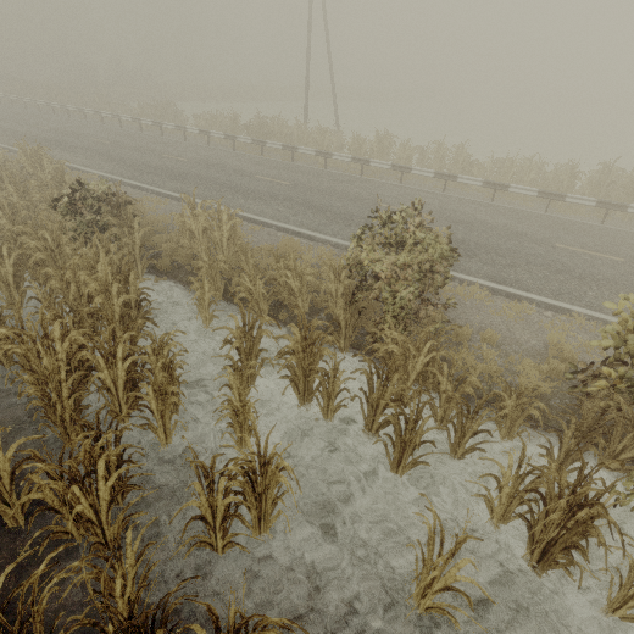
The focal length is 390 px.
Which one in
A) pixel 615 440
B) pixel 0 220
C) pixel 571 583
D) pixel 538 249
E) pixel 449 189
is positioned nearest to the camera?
pixel 571 583

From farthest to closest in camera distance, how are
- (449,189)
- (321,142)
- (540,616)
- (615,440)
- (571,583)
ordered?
(321,142) → (449,189) → (615,440) → (571,583) → (540,616)

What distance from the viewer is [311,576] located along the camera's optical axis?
183 inches

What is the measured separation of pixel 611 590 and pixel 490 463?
76.7 inches

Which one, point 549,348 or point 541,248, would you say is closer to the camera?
point 549,348

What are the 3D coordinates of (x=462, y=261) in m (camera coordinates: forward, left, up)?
(10.59, -4.01, 1.55)

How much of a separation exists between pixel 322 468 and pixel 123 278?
5.00 meters

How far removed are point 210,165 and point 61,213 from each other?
378 inches

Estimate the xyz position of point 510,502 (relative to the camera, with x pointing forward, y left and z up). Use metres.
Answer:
(4.91, -2.39, -2.28)

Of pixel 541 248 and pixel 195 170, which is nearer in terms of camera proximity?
pixel 541 248

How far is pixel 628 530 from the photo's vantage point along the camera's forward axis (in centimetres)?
533

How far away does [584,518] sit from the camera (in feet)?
13.1

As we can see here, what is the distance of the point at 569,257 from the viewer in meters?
11.0

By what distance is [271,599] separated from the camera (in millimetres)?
4434

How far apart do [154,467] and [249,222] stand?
8771 mm

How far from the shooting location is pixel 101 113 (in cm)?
2583

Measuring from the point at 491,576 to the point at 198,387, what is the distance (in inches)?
201

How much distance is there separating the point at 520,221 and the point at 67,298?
13.6 meters

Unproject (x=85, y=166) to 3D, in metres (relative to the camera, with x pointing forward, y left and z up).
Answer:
(16.92, 10.11, 6.63)

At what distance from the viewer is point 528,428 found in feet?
21.4

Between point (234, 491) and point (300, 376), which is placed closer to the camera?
point (234, 491)

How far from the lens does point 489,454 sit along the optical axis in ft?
20.4
